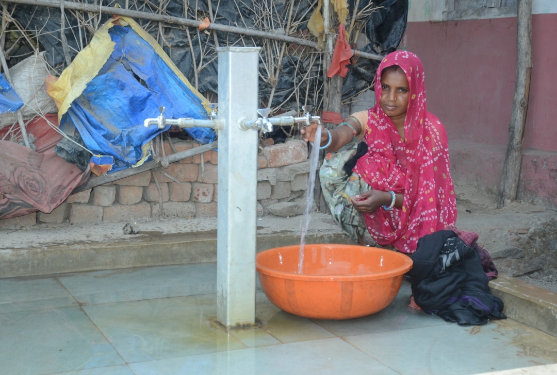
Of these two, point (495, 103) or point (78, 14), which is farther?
point (495, 103)

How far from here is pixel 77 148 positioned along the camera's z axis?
3838 mm

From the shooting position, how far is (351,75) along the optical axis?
16.4 feet

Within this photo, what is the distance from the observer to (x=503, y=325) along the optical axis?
2824 mm

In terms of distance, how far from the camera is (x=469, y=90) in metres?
5.95

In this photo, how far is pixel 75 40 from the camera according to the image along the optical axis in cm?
412

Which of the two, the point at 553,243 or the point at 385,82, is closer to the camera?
the point at 385,82

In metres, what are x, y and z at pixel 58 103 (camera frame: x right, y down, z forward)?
(-1.38, -0.53, 3.81)

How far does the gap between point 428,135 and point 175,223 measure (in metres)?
1.86

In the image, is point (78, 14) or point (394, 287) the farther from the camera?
point (78, 14)

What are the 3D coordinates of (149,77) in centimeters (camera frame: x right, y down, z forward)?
(-87, -75, 410)

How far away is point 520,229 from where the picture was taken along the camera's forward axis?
15.9 ft

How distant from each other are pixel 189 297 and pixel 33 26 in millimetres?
2220

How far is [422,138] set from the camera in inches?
136

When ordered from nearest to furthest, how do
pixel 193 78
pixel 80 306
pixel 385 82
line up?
pixel 80 306 < pixel 385 82 < pixel 193 78

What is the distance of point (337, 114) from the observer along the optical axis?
15.8 feet

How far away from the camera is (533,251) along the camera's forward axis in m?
4.99

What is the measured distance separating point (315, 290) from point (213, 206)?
2.13 meters

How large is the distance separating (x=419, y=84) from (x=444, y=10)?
10.4 feet

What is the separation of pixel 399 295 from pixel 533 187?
2.58 metres

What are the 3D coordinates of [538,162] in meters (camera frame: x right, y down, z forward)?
(2.21, -0.21, 5.18)

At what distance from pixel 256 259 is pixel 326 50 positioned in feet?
8.17

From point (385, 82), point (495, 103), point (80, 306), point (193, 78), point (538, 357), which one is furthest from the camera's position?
point (495, 103)
